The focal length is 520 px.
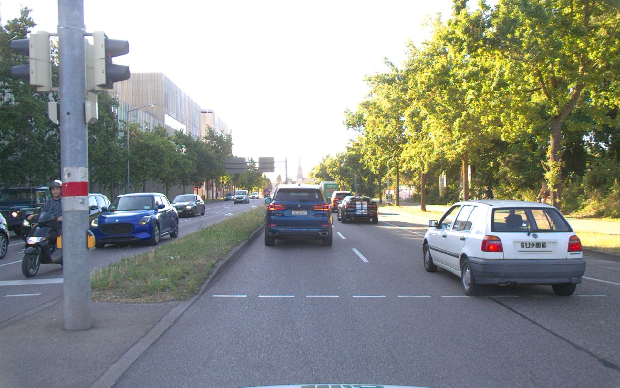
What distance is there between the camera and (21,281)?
905 cm

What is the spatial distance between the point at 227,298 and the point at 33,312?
2513mm

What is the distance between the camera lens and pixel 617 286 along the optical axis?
28.4 ft

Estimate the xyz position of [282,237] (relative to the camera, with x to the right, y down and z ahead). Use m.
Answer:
(-0.86, 1.18, 13.83)

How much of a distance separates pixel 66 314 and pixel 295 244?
372 inches

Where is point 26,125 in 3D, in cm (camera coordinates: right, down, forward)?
(-1705, -368, 3082)

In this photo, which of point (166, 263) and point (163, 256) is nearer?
point (166, 263)

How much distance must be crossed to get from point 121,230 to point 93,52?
874 cm

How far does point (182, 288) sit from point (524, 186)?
104 ft

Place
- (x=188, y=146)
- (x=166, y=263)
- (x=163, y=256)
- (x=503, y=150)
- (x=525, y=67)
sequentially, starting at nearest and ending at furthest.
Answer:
(x=166, y=263) < (x=163, y=256) < (x=525, y=67) < (x=503, y=150) < (x=188, y=146)

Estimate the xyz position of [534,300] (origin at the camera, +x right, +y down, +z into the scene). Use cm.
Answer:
(319, 151, 758)

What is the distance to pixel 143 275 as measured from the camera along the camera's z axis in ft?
27.4

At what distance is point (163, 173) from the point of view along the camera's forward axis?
60746mm

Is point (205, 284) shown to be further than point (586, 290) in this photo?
Yes

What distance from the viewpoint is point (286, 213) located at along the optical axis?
14.0 meters

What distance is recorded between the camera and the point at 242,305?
23.6 feet

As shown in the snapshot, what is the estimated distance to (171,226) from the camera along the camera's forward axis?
16.6 meters

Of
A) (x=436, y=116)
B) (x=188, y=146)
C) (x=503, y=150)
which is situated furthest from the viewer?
(x=188, y=146)

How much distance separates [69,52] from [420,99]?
76.2ft

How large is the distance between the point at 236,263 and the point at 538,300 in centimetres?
620

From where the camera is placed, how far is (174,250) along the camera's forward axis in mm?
11529

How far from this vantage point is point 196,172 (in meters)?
76.1
